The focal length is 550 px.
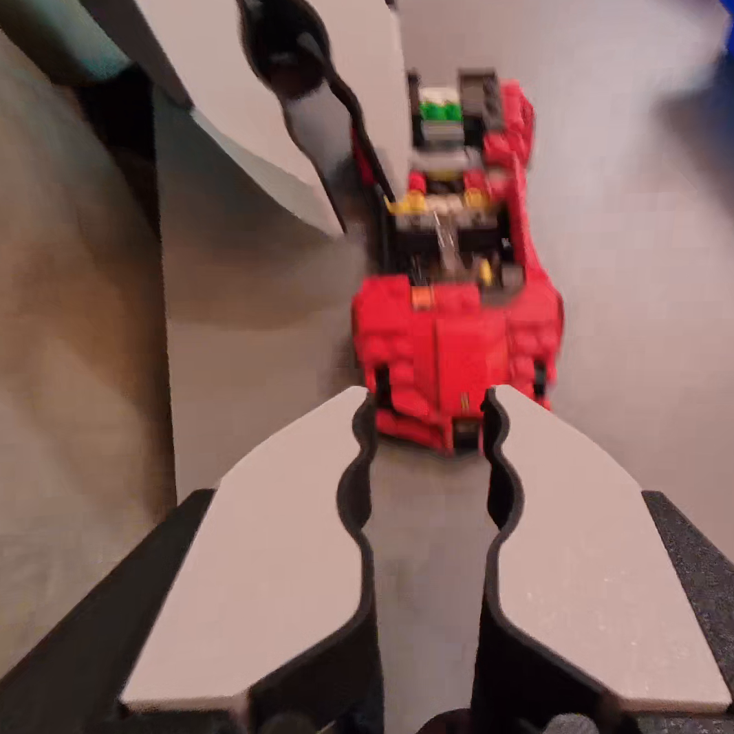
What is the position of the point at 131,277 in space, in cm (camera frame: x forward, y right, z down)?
(27.1, -10.2, -3.7)

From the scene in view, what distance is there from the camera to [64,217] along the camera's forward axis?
0.253m

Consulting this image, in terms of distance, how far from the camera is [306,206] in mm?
198

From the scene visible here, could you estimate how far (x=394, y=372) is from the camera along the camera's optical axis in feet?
0.601

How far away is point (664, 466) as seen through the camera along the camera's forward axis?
0.182 metres

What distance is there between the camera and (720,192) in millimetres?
230

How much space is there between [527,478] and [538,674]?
0.036 meters

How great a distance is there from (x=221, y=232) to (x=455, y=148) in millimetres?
101

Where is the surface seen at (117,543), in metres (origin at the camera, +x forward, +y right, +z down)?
(0.215, -0.091, 0.068)

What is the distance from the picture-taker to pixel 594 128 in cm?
25.1

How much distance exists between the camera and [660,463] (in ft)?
0.600

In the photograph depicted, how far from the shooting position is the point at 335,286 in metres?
0.228

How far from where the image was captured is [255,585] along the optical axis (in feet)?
0.250

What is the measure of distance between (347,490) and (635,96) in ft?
0.827

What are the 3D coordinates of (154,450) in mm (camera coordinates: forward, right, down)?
(241, -86, 37)
